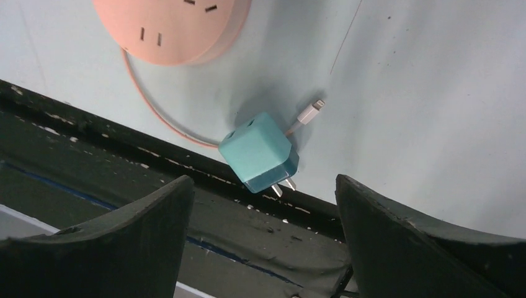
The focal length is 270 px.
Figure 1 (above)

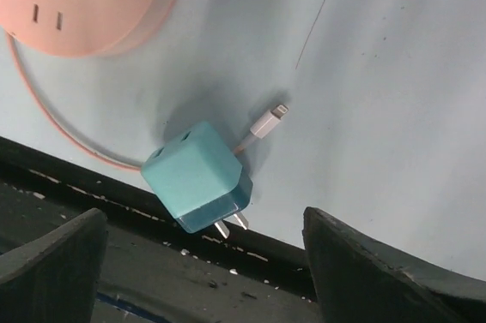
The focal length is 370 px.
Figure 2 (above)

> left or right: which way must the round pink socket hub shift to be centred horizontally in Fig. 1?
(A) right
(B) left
A
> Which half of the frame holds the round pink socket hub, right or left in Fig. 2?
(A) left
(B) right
A
